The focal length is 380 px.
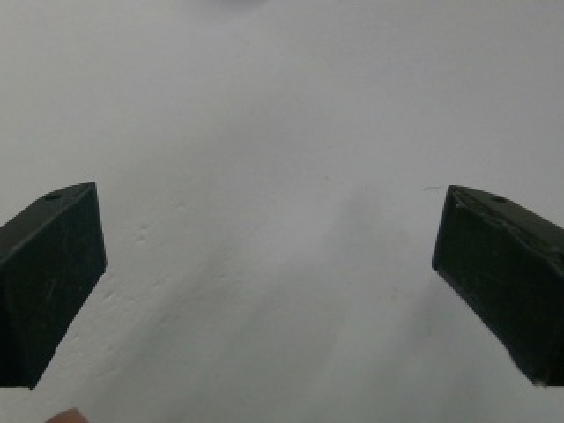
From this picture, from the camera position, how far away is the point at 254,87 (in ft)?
0.562

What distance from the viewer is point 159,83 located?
172mm

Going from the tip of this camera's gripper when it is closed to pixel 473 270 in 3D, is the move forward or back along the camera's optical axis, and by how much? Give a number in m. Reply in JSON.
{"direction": "back", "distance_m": 0.019}

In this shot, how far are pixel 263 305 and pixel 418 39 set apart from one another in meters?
0.144

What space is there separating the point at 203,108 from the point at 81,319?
0.322ft

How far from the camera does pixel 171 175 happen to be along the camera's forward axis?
0.150 m

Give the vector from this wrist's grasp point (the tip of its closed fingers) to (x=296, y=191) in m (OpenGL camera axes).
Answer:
(0.011, 0.003, -0.040)

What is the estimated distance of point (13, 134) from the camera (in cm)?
15.8

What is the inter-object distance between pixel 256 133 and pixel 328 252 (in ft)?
0.194

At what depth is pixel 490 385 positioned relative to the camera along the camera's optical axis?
12.0 centimetres

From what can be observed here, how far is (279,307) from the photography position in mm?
128

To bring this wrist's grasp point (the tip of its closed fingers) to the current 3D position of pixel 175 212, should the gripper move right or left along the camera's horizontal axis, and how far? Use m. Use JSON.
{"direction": "left", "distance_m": 0.035}

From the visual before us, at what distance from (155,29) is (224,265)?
0.432ft

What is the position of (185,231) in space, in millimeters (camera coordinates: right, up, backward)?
(-36, -8, -139)

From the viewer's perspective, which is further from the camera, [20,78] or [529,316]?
[20,78]

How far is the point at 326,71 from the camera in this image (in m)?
0.176

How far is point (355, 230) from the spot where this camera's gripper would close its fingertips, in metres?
0.047

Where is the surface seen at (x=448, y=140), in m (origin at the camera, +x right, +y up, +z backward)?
(0.066, 0.029, -0.160)

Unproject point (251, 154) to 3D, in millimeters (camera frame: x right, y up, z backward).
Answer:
(-13, 23, -155)

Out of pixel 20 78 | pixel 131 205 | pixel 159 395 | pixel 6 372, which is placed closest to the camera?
pixel 6 372

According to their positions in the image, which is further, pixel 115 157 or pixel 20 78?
pixel 20 78

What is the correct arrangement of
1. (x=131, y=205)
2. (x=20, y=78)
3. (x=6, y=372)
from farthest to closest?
(x=20, y=78) → (x=131, y=205) → (x=6, y=372)

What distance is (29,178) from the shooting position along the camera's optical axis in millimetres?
148

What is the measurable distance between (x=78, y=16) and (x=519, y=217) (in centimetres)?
21.9

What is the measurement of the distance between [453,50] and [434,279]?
0.366 ft

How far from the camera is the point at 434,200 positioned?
147 millimetres

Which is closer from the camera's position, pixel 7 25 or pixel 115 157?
pixel 115 157
